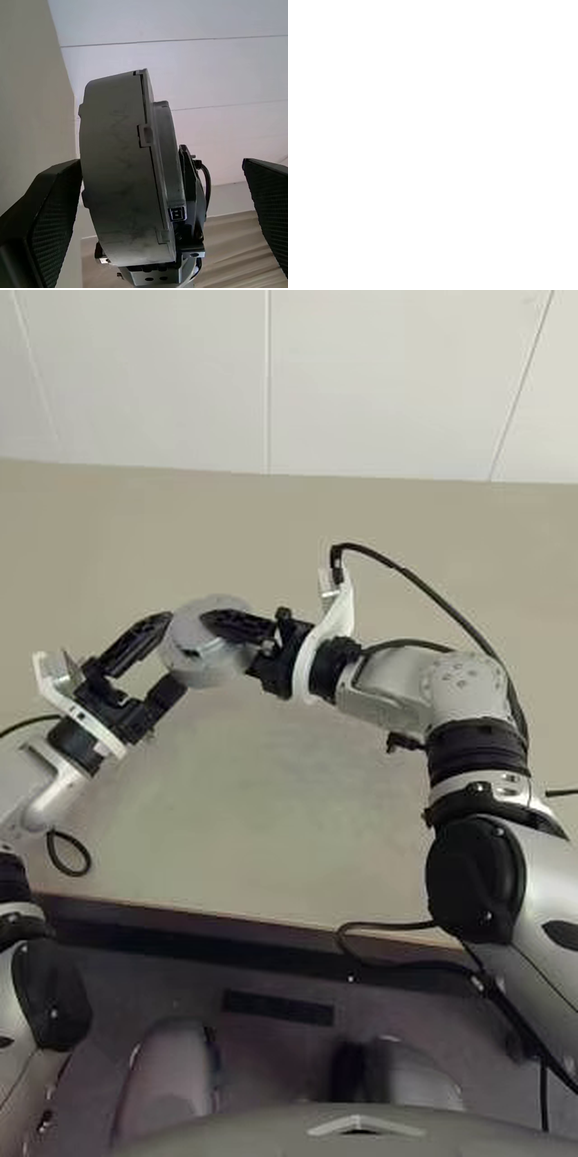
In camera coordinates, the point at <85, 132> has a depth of 0.091 metres.
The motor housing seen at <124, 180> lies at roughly 0.085 metres from the camera.
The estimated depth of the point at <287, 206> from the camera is 0.074 metres.
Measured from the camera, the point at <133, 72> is 0.098 metres away.
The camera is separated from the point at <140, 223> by 0.088 metres.
